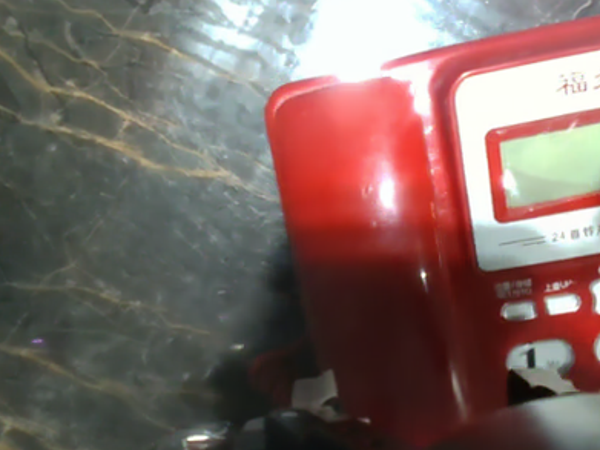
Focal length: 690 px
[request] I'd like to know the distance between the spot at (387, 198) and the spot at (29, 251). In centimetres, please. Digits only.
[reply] 16.4
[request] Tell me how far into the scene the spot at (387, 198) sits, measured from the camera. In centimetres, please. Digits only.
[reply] 23.4
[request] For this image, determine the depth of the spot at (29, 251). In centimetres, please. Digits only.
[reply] 30.4
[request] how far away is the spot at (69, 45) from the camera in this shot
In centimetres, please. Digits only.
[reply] 29.3
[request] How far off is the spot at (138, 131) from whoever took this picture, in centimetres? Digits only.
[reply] 29.6
